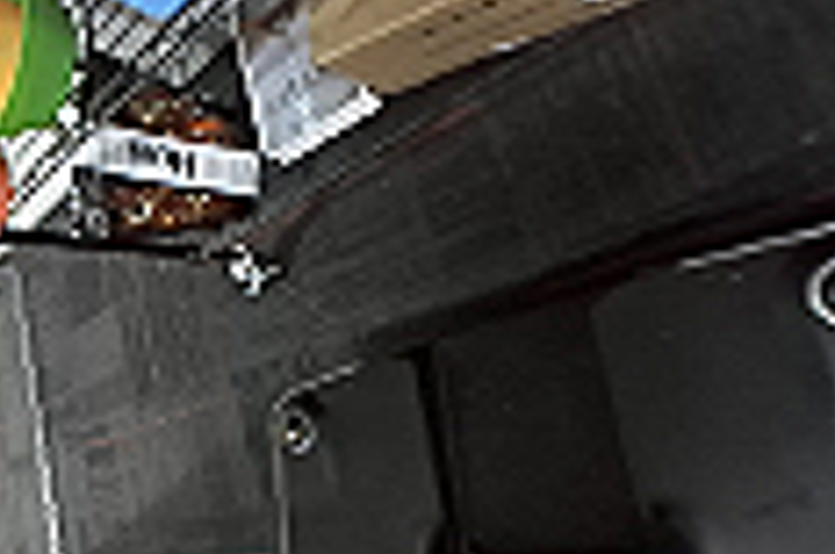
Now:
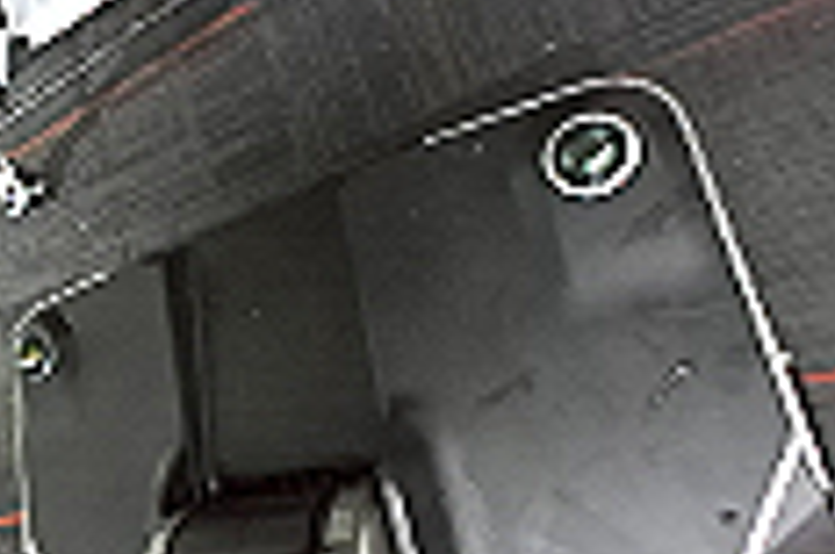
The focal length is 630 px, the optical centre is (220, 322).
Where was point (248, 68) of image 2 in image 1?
[472, 162]
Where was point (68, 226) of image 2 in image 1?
[298, 303]
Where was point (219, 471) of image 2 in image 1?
[476, 549]
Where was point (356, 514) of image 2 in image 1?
out of view
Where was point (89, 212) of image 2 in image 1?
[318, 291]
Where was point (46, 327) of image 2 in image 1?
[305, 409]
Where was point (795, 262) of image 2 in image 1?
out of view
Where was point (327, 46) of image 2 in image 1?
[553, 142]
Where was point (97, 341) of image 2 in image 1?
[352, 424]
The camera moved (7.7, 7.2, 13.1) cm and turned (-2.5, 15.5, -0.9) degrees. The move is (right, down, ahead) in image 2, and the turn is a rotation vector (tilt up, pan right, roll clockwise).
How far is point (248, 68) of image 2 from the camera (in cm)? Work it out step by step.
Match in image 1: (472, 162)
Lens distortion: small
Without the rotation = (472, 162) rotated by (2.5, -15.5, 0.9) degrees = (294, 147)
Shift in y = 147 - 68 = 79 px
Pixels from centre = 147 - 322 = -175 px
Depth = (focal length × move down - pixels from centre × move ahead) / shift = (630 × 7.2 - (-175) × 13.1) / 79 = (4536 - (-2292.5)) / 79 = 6828.5 / 79 = 86.4 cm
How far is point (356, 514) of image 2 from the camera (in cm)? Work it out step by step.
Match in image 1: out of view, so can't triangulate
Depth by eye ≈ 41.6 cm
